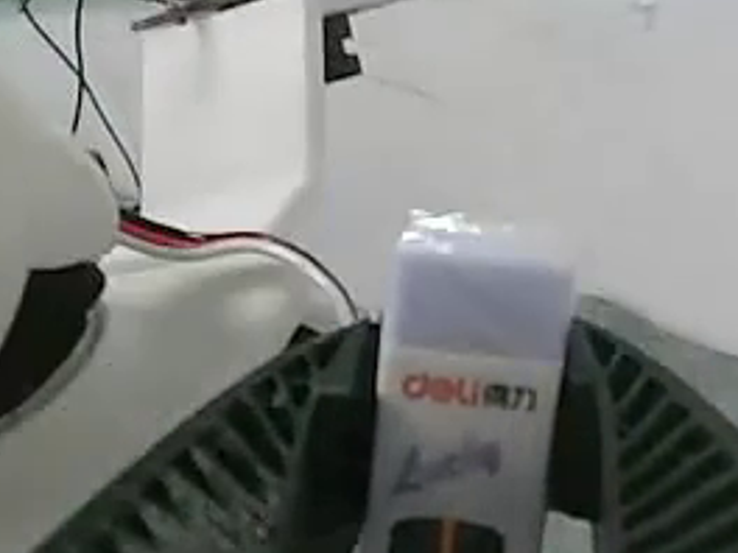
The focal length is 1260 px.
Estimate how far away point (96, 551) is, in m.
0.09
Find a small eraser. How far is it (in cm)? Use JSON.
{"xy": [451, 504], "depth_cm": 11.9}
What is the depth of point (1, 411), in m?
0.18
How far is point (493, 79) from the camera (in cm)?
72.9
